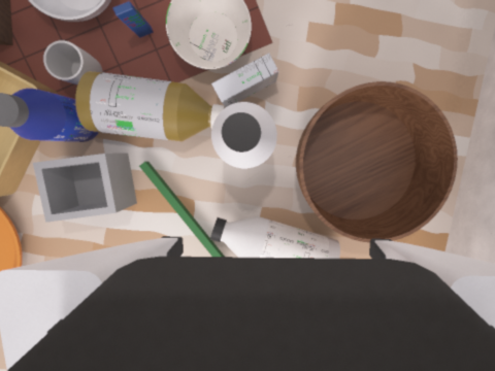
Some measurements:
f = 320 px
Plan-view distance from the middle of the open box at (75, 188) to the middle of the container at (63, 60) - 14.3 cm
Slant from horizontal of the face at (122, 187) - 90°
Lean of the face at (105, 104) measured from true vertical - 83°
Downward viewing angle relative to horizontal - 83°
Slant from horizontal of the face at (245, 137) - 0°
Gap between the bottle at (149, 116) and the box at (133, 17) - 5.5 cm
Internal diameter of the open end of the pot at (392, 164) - 17.5 cm
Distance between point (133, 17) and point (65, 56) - 10.4 cm
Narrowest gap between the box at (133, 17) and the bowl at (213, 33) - 2.7 cm
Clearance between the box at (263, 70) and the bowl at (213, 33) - 1.3 cm
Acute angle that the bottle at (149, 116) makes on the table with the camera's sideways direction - 6°
